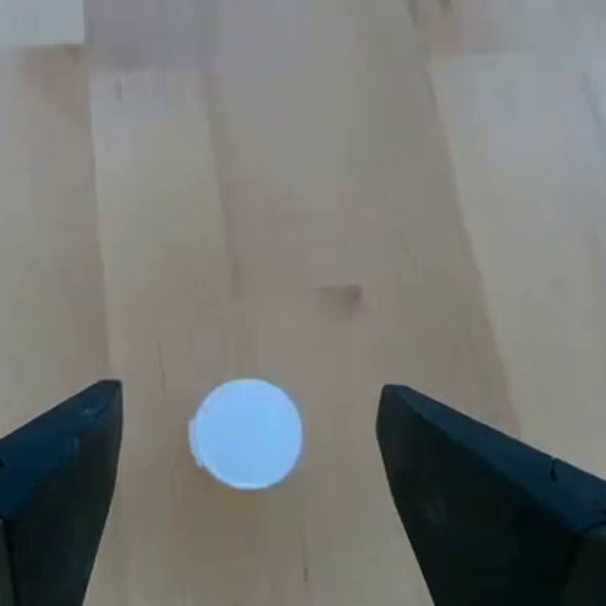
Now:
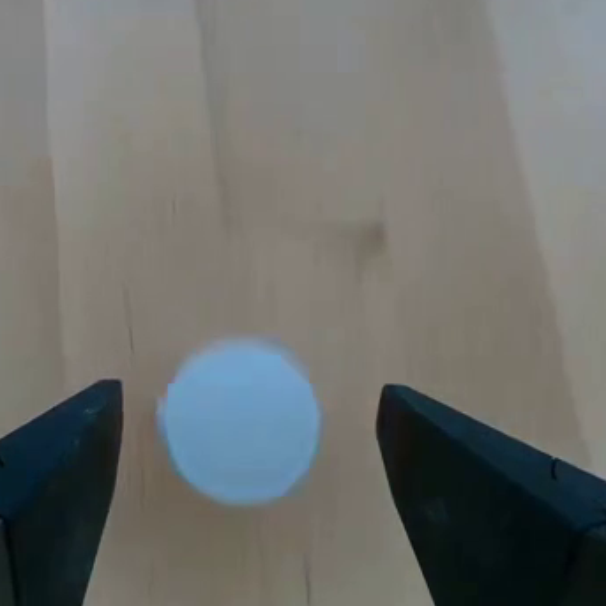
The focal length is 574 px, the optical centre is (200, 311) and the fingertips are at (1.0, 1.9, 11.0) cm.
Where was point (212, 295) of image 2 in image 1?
[225, 344]
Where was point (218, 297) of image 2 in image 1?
[229, 345]
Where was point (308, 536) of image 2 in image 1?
[307, 536]
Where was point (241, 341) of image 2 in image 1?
[248, 379]
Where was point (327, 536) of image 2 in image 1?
[323, 535]
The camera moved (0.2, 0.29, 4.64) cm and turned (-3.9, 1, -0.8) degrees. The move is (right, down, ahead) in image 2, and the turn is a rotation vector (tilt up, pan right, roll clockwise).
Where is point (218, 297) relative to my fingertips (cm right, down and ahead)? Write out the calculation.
Match in image 1: (229, 345)
Lens distortion: small
Corrected for the turn = (229, 345) rotated by (3.9, -1, 0.8) degrees = (219, 306)
Shift in y = 306 - 297 = 9 px, too small to triangulate
Depth ≈ 16.0 cm
Right of the camera = (x - centre x) · depth / focal length = (218 - 200) · 16.0 / 574 = 0.5 cm
Down from the camera = (y - centre y) · depth / focal length = (297 - 311) · 16.0 / 574 = -0.4 cm
From the fingertips = (right, down, depth) - fingertips = (0.5, -0.4, 16.0) - (1.0, 1.9, 11.0) = (-0.5, -2.3, 5.0) cm
Between the fingers? no
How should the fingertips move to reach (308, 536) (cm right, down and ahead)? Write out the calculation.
Match in image 1: (307, 536)
Lens distortion: small
Corrected for the turn = (307, 536) rotated by (3.9, -1, 0.8) degrees = (291, 493)
Shift in y = 493 - 536 = -43 px
Pixels from centre = 493 - 311 = 182 px
Depth = (focal length · move down - pixels from centre · move ahead) / shift = (574 · 0.29 - 182 · 4.64) / (-43) = (166.46 - 844.48) / (-43) = -678.02 / (-43) = 15.8 cm
Right of the camera = (x - centre x) · depth / focal length = (308 - 200) · 15.8 / 574 = 3.0 cm
Down from the camera = (y - centre y) · depth / focal length = (536 - 311) · 15.8 / 574 = 6.2 cm
From the fingertips = (right, down, depth) - fingertips = (3.0, 6.2, 15.8) - (1.0, 1.9, 11.0) = (2.0, 4.3, 4.8) cm
Between the fingers? no
